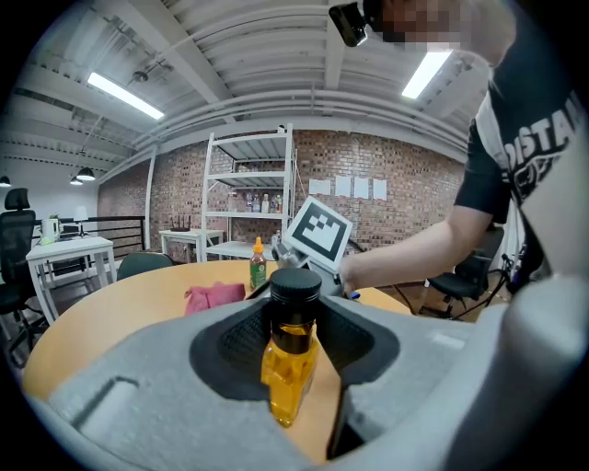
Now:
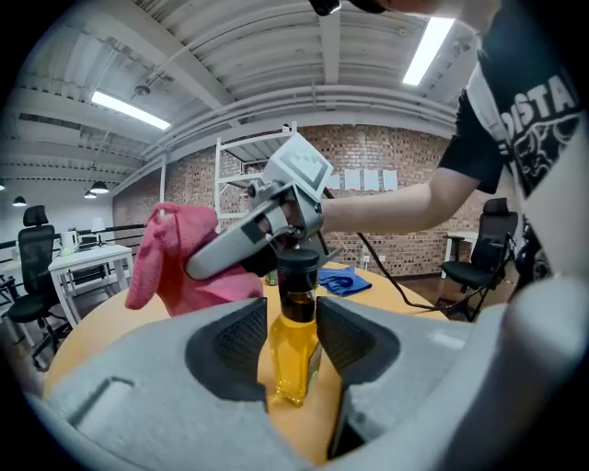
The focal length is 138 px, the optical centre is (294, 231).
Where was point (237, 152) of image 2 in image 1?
[230, 149]
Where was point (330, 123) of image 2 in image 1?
[326, 129]
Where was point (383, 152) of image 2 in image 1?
[375, 161]
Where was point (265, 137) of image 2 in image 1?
[259, 136]
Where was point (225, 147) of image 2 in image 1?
[217, 143]
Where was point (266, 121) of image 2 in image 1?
[262, 121]
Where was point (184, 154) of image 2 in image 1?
[175, 146]
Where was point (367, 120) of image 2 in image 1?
[362, 128]
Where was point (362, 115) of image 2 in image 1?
[357, 123]
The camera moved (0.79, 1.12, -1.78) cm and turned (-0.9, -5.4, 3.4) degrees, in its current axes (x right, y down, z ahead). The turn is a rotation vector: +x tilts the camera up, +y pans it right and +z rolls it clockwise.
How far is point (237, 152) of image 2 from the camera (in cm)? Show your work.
In image 1: (230, 149)
Lens distortion: too large to triangulate
Depth by eye ~ 162.5 cm
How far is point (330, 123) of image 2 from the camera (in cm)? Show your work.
In image 1: (326, 129)
Lens distortion: too large to triangulate
Depth by eye ~ 175.0 cm
